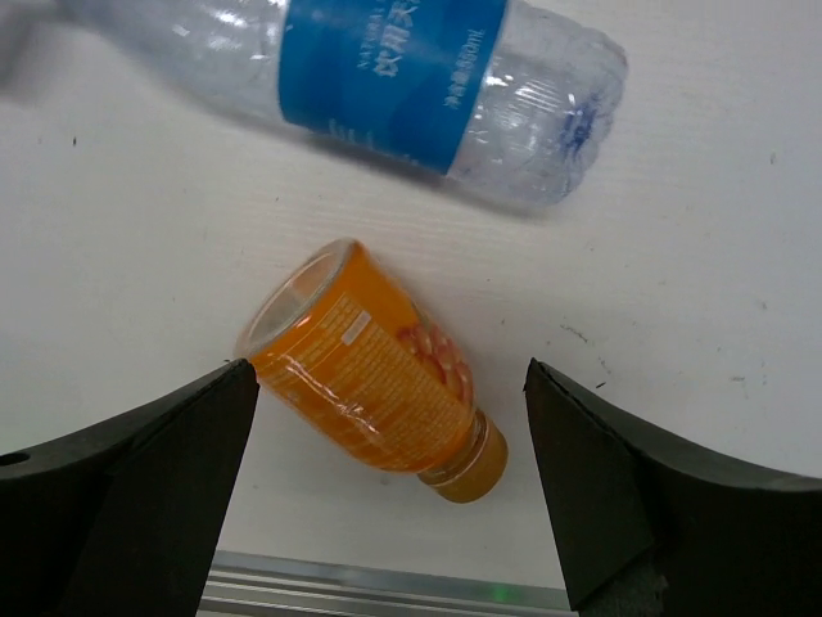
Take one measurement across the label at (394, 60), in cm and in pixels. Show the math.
True size: about 6.2 cm
Endpoints: (286, 25), (479, 88)
Size in the image = sqrt((479 - 286)^2 + (88 - 25)^2) = 203 px
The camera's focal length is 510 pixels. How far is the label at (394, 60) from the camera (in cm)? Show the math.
Distance = focal length * true size / size in the image = 510 * 6.2 / 203 = 15.6 cm
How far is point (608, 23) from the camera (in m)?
0.204
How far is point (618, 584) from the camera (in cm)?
8.3
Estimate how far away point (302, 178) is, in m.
0.218
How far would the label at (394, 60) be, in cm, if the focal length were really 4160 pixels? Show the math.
Distance = focal length * true size / size in the image = 4160 * 6.2 / 203 = 127.1 cm
